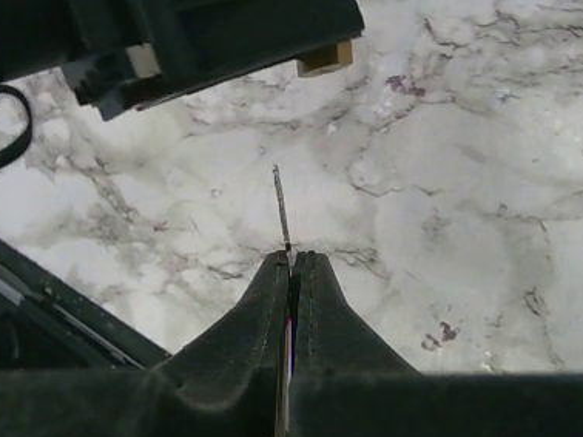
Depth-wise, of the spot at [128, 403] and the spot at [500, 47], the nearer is the spot at [128, 403].
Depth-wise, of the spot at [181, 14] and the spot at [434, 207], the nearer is the spot at [181, 14].
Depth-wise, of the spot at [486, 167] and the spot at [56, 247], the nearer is the spot at [486, 167].
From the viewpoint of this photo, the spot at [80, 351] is 478mm away.
